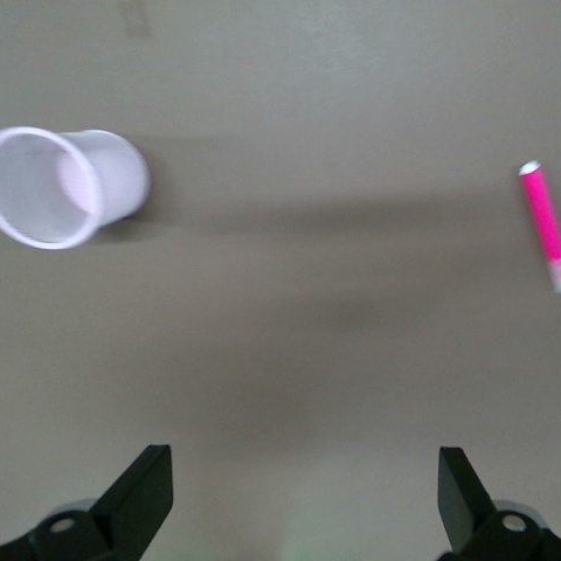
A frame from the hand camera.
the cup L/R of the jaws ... Left.
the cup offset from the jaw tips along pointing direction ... 26 centimetres.
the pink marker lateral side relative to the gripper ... Right.
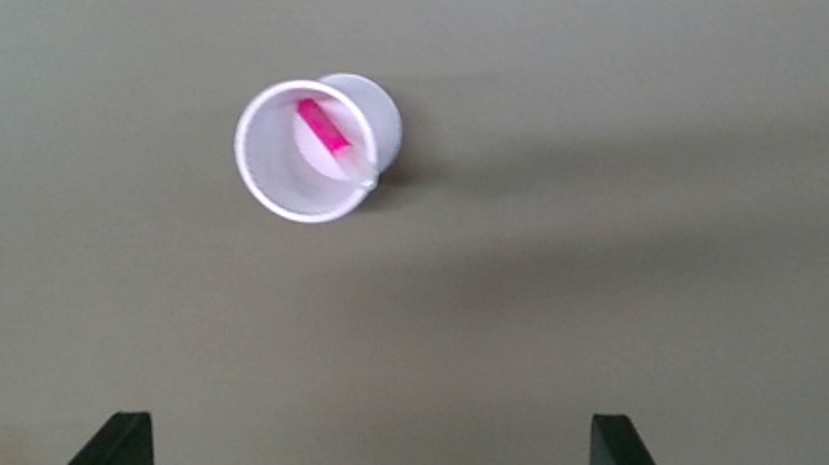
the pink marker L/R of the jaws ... Left.
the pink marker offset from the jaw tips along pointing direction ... 33 centimetres.
